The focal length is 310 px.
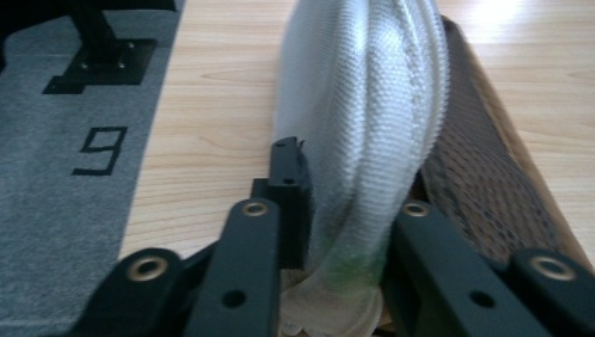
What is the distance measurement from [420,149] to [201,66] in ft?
0.665

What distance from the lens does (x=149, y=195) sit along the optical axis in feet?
0.546

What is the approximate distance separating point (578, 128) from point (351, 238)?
0.758 feet

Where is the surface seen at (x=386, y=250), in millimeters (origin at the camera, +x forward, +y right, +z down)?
(78, 23, 21)

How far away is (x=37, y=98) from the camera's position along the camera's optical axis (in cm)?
110.8

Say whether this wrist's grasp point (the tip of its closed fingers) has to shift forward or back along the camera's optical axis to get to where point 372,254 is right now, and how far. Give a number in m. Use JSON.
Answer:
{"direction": "back", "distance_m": 0.034}

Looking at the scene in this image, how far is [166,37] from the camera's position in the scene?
1371 millimetres

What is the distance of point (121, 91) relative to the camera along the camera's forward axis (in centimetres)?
114.5

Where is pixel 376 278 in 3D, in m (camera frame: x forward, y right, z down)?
(0.081, 0.021, 0.029)

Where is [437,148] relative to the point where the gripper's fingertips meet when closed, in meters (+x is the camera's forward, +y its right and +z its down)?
(0.019, 0.050, -0.011)

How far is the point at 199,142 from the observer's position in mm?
190

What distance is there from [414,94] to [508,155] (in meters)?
0.093

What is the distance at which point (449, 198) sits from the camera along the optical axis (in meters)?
0.118

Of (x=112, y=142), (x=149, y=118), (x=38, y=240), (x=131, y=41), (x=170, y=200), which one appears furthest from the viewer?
(x=131, y=41)

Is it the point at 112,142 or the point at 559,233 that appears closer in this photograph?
the point at 559,233

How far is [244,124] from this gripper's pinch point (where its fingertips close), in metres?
0.104

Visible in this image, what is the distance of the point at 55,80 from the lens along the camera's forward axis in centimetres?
117.2

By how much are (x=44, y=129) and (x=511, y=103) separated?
51.13 inches

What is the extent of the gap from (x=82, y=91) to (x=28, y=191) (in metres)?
0.434

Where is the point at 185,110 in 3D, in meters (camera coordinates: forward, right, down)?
(0.206, -0.076, -0.040)

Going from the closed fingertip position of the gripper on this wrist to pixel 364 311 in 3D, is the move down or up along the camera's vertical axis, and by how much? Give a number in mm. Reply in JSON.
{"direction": "down", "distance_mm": 39}

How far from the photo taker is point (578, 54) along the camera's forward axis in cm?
26.5

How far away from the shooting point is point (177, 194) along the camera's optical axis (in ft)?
0.549

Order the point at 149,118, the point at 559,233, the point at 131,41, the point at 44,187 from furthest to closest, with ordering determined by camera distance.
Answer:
the point at 131,41, the point at 149,118, the point at 44,187, the point at 559,233

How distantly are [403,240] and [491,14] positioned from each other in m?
0.332

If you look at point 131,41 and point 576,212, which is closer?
point 576,212

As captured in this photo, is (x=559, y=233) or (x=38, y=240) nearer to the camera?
(x=559, y=233)
